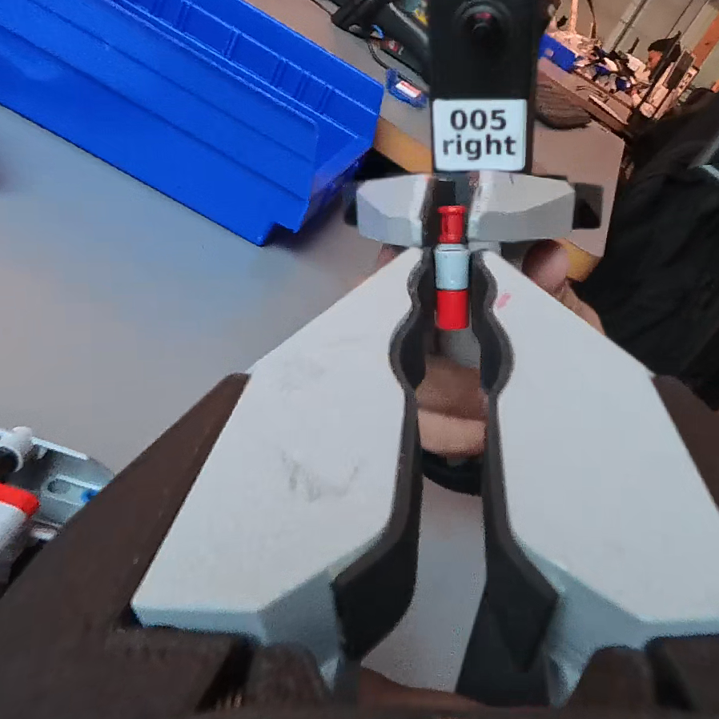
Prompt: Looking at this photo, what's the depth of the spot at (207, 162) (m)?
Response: 0.433

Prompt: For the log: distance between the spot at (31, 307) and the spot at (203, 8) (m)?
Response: 0.379

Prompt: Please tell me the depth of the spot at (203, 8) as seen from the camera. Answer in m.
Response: 0.574

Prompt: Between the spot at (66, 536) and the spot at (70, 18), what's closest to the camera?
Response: spot at (66, 536)

